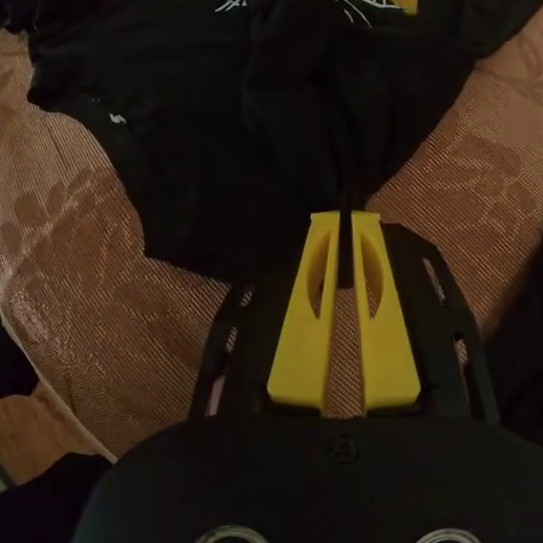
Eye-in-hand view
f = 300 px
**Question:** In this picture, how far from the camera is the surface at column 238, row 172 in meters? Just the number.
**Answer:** 0.269

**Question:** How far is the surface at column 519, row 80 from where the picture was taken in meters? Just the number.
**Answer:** 0.224

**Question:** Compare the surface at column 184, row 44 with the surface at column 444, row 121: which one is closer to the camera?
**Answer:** surface at column 444, row 121

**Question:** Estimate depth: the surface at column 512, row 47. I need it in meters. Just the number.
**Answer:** 0.228

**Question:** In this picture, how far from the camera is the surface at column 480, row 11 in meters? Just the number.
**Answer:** 0.239

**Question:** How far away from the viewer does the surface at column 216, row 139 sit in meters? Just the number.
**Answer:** 0.275

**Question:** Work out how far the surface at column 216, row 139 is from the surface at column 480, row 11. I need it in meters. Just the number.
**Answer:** 0.410

